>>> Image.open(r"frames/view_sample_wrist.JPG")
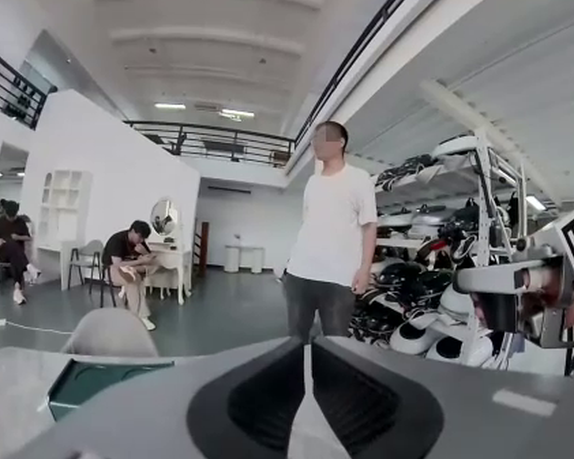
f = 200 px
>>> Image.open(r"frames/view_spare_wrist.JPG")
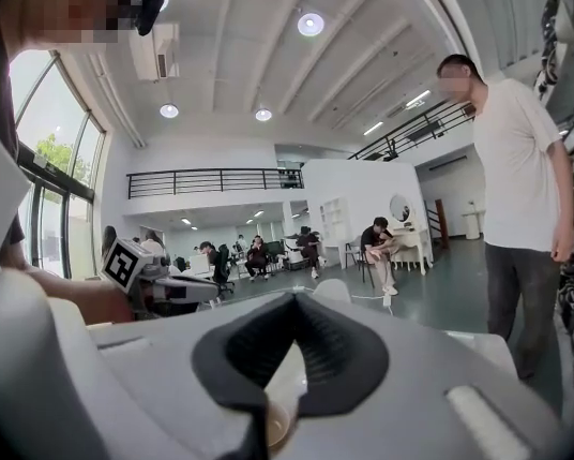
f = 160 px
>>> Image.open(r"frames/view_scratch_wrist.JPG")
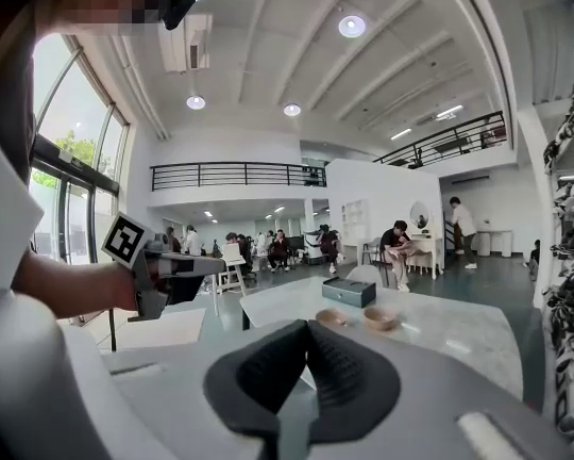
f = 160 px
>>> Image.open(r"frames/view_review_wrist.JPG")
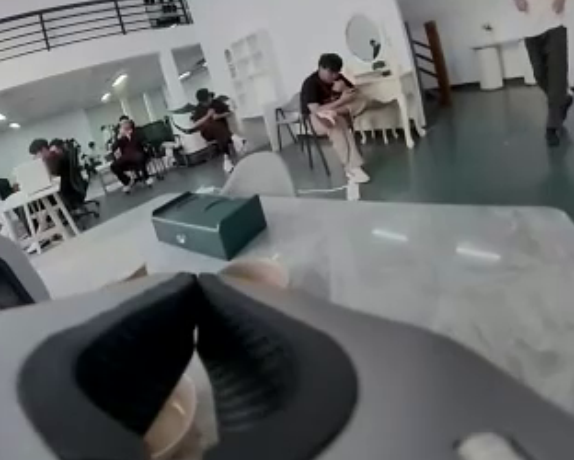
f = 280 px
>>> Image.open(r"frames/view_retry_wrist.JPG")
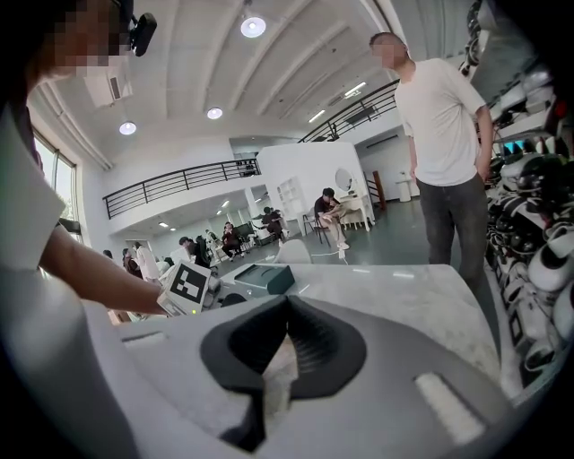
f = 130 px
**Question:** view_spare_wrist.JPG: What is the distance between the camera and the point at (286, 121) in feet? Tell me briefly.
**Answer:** Somewhere near 20.3ft.

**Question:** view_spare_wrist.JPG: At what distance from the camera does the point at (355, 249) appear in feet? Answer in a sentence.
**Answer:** The point at (355, 249) sits about 13.7ft away.

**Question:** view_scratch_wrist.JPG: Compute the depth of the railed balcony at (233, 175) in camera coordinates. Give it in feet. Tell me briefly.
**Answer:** Around 17.6ft.

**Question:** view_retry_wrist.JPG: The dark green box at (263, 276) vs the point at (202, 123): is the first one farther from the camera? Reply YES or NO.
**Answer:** NO

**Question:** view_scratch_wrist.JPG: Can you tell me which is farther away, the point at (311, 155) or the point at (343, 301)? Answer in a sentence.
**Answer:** That would be the point at (311, 155).

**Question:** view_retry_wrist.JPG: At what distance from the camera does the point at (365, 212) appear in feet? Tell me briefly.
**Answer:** 9.1ft or so.

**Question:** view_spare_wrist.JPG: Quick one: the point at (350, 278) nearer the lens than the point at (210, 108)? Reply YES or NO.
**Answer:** YES

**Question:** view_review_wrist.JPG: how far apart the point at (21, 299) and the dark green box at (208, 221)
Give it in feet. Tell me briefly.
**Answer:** approx 1.4ft

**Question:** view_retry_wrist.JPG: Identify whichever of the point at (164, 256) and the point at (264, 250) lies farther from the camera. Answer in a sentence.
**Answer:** The more distant is the point at (164, 256).

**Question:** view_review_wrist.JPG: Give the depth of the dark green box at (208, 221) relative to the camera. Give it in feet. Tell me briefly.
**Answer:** Around 1.9ft.

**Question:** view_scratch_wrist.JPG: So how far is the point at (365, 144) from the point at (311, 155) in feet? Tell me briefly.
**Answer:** Roughly 9.2ft.

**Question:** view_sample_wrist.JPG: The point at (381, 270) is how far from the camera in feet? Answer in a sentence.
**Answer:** I'd estimate 5.3ft.

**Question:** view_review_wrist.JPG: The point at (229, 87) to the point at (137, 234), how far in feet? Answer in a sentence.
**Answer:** It's about 16.0ft.

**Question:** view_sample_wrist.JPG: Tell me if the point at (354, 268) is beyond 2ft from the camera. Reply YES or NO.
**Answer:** YES

